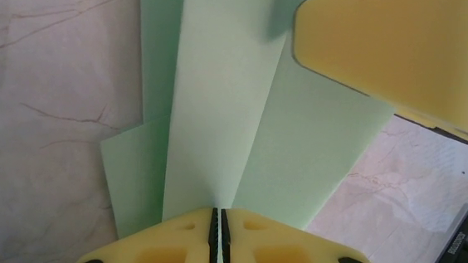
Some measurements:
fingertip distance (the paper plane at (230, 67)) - 45 mm.
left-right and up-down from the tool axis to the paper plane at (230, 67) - Right: 3 mm, up: 41 mm.
